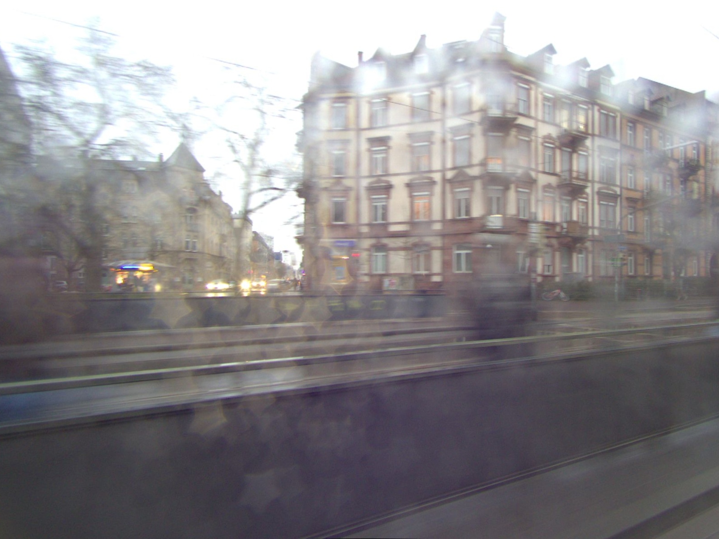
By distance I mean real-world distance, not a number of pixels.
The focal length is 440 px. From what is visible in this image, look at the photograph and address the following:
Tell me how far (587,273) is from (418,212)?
48.7 ft

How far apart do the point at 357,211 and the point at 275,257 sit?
8040 mm

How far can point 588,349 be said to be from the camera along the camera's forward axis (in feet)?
10.5

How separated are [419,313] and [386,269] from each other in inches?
772

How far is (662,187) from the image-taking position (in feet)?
135

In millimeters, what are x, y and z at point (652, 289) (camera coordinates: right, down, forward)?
(21359, 1441, 31709)

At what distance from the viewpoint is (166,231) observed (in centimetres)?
5180

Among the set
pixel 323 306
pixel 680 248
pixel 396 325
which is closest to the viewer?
pixel 396 325

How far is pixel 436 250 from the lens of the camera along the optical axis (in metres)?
32.4

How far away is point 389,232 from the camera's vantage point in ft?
110

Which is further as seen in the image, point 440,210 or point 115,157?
point 440,210

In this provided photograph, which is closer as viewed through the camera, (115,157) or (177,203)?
(115,157)

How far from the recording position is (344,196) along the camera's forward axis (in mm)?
34803

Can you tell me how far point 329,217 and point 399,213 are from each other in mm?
5566

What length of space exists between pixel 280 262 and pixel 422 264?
34.5 ft

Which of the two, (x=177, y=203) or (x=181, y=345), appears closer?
(x=181, y=345)

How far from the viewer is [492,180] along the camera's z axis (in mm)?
30515

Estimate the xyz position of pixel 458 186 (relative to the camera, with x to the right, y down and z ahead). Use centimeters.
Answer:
(703, -568, 3139)

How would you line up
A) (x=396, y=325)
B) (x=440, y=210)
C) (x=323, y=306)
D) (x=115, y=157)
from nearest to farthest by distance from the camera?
1. (x=396, y=325)
2. (x=323, y=306)
3. (x=115, y=157)
4. (x=440, y=210)

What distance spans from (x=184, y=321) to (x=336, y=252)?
26432 millimetres

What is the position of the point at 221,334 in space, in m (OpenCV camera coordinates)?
(-3.07, 1.39, 9.93)

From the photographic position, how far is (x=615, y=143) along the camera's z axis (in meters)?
3.50

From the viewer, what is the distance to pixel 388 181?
3363 cm
